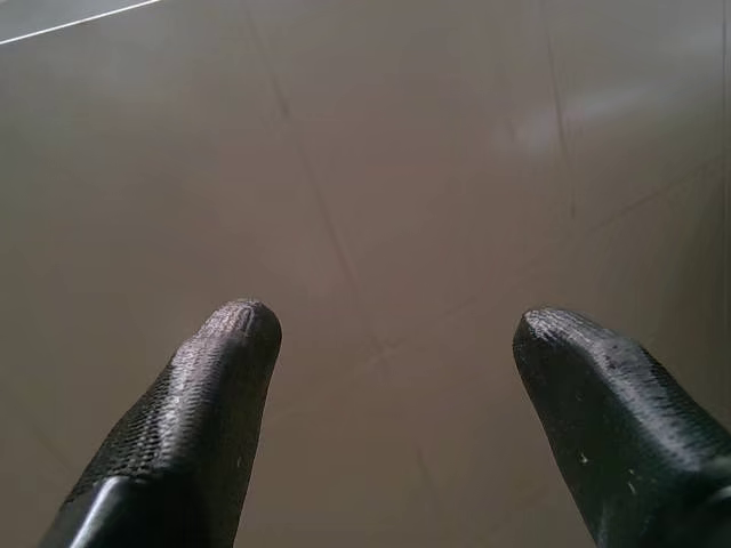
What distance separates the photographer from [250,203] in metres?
0.278

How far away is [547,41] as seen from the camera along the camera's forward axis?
1.095 feet

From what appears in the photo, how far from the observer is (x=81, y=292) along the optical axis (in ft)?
0.829

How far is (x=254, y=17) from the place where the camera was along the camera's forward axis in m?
0.251

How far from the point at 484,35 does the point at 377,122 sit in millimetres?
98

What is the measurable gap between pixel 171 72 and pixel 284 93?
0.061 meters

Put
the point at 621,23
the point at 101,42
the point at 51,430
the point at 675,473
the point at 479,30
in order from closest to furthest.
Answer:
the point at 675,473
the point at 101,42
the point at 51,430
the point at 479,30
the point at 621,23

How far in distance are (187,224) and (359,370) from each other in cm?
15.9

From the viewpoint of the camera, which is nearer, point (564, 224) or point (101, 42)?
point (101, 42)

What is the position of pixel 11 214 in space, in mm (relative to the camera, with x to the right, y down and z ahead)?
(-178, -30, 231)

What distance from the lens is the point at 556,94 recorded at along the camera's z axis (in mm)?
350

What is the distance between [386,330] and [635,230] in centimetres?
26.7

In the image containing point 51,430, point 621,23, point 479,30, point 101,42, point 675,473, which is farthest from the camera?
point 621,23

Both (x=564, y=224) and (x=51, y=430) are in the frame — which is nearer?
(x=51, y=430)

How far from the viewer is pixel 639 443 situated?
6.1 centimetres

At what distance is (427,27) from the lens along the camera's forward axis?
292 mm

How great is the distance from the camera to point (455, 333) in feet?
1.224

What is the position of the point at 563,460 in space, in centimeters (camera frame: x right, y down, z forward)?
(3.4, 3.3, 8.1)

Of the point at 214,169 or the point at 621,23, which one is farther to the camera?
the point at 621,23

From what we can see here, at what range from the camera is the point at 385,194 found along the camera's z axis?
1.026 ft

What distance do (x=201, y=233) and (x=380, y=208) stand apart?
0.382 feet

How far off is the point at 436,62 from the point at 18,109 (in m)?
0.235

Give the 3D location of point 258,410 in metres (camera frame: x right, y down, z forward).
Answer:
(-0.020, 0.025, 0.087)
